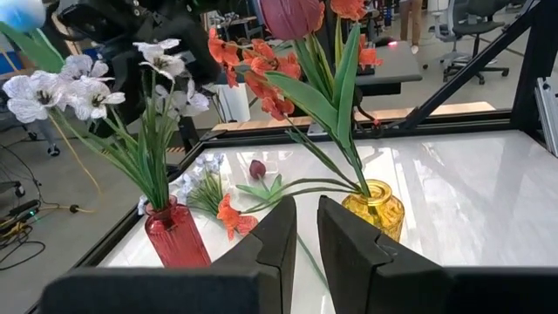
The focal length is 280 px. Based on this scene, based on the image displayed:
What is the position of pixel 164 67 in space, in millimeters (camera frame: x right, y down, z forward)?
(-103, -81, 248)

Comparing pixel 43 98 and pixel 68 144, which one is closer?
pixel 43 98

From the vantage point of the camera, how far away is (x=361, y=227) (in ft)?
0.26

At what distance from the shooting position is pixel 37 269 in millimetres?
1672

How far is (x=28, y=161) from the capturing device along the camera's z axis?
10.587ft

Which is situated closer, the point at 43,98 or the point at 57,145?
the point at 43,98

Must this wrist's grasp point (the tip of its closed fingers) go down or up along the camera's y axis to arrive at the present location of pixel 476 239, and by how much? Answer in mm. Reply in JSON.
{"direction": "down", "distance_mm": 83}

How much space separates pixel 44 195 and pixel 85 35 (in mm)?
2967

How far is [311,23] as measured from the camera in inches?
6.85

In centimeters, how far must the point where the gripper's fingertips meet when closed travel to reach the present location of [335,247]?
3.0

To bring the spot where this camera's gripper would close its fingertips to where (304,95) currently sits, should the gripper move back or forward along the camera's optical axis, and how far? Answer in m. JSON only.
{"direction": "forward", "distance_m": 0.097}

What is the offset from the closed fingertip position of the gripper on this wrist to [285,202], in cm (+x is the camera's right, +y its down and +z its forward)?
(-0.9, -0.4, -1.1)

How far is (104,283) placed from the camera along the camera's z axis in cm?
3.5

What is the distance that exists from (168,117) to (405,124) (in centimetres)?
52.5

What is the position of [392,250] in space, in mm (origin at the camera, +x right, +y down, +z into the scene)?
(26, 21, 65)

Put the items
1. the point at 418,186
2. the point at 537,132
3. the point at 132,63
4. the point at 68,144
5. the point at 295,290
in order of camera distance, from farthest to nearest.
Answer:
the point at 68,144 → the point at 537,132 → the point at 418,186 → the point at 295,290 → the point at 132,63

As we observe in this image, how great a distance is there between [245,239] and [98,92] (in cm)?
22.7

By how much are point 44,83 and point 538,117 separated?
745 millimetres

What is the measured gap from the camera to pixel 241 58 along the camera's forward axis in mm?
254

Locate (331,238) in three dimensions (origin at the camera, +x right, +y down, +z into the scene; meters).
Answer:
(0.015, 0.024, 0.084)

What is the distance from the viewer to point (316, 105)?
0.712 feet

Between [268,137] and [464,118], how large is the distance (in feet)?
1.49

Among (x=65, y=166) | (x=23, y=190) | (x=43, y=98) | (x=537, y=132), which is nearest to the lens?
(x=43, y=98)

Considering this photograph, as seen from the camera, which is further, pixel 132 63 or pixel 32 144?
pixel 32 144

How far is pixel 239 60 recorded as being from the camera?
25.1 cm

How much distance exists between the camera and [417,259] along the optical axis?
0.06m

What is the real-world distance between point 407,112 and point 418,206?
1.075 ft
